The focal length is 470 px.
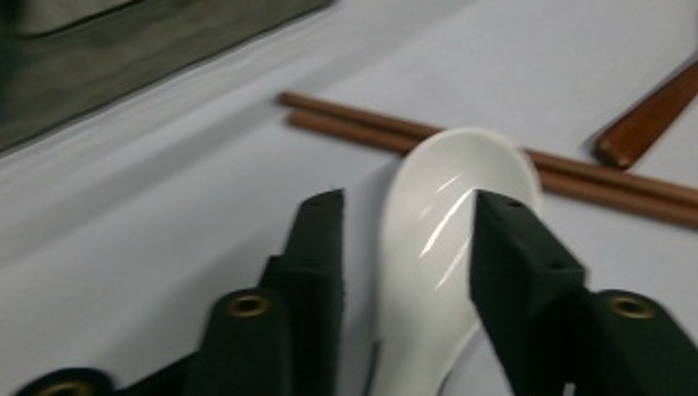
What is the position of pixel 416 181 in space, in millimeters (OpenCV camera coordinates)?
(20, -5, 140)

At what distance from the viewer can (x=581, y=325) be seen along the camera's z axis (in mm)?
68

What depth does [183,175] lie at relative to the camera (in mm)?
142

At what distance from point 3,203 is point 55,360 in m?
0.047

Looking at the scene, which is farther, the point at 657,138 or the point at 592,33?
the point at 592,33

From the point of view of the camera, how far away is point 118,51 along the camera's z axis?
135 millimetres

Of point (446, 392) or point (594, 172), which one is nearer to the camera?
point (446, 392)

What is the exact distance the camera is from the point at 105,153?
0.141 m

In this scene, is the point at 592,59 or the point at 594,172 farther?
the point at 592,59

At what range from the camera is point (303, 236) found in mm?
84

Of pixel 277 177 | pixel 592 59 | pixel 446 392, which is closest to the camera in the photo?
pixel 446 392

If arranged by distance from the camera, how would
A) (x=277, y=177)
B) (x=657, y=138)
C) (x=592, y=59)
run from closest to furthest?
1. (x=277, y=177)
2. (x=657, y=138)
3. (x=592, y=59)

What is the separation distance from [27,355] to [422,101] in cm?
13.9

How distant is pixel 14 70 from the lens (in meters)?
0.118

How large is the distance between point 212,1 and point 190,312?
0.092 m

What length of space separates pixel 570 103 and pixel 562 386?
14.2cm

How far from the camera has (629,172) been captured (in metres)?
0.171

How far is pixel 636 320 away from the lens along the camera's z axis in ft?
0.207

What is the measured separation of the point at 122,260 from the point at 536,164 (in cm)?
13.2

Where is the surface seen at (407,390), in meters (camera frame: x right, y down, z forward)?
(0.015, 0.050, 0.121)

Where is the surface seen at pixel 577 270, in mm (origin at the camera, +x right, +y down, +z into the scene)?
(35, 11, 70)

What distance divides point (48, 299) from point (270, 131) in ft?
0.250

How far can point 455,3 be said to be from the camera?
20.4 centimetres
